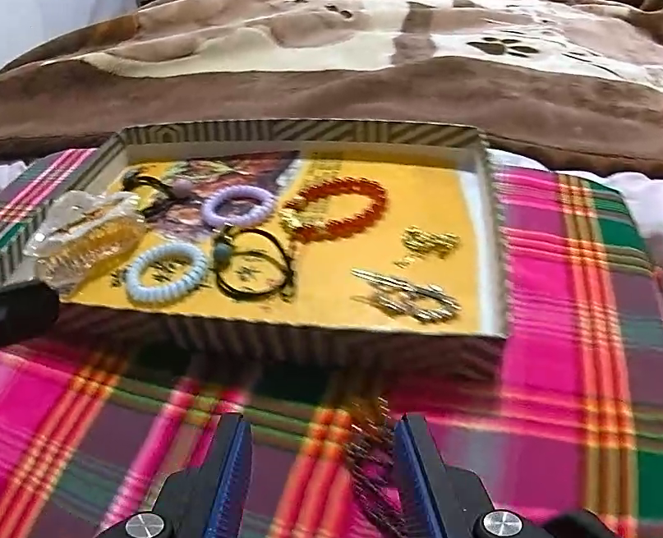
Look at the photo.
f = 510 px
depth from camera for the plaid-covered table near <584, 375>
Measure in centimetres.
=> The plaid-covered table near <584, 375> sits about 24.3cm away.
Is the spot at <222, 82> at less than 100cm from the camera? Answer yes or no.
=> Yes.
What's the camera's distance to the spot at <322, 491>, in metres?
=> Approximately 0.206m.
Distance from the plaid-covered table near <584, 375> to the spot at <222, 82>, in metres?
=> That's roughly 0.660m.
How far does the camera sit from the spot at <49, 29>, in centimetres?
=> 161.3cm, roughly.
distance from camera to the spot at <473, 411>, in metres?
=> Roughly 0.233m from the viewpoint.
